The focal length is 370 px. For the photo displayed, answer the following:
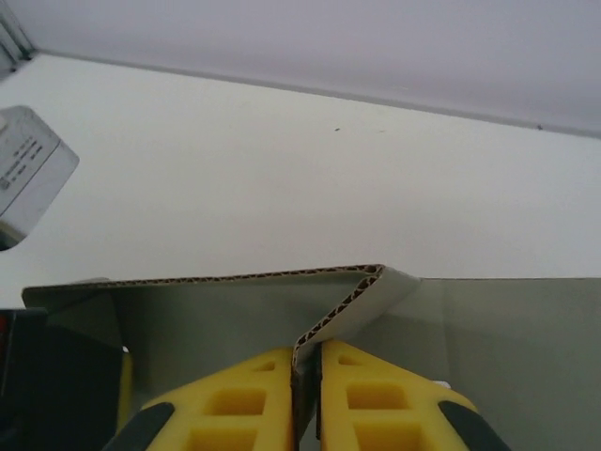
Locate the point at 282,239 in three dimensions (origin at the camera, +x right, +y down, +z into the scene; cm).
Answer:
(-1.6, 1.1, 29.6)

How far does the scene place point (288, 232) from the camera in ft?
0.983

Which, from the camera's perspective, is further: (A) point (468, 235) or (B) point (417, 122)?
(B) point (417, 122)

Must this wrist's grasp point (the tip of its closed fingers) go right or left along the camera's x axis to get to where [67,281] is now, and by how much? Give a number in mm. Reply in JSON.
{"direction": "left", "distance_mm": 184}

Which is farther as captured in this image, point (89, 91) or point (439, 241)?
point (89, 91)

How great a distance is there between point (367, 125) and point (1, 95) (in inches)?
17.50

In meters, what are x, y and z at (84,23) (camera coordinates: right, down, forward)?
(-0.280, -0.260, 0.468)

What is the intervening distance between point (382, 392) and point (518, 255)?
0.828 feet

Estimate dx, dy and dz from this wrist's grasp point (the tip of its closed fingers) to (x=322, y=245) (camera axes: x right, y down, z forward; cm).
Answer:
(1.5, -1.9, 19.7)

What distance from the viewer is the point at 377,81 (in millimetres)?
403

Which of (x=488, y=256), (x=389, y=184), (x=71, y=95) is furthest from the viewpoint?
(x=71, y=95)

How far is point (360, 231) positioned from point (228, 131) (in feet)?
0.595

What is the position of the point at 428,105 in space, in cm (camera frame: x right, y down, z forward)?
(13.5, -12.8, 39.1)

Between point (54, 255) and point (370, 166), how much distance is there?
0.281 metres

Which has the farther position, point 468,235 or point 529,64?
point 529,64

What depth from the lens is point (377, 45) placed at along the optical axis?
37.6 centimetres

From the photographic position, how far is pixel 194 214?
316 mm

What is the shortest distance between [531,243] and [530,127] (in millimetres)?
146

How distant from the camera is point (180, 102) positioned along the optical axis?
41.5 cm

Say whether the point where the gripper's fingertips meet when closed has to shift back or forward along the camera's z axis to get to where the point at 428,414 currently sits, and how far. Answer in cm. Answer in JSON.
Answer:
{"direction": "back", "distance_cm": 3.4}

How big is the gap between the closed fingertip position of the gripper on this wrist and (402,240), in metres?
0.212

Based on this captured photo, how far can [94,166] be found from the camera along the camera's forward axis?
359 millimetres

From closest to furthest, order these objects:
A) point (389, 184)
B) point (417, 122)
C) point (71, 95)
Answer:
point (389, 184) → point (417, 122) → point (71, 95)

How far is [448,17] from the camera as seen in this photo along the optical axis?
1.094ft

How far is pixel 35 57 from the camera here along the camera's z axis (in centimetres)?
49.7

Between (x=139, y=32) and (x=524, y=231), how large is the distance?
0.482m

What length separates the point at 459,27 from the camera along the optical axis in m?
0.337
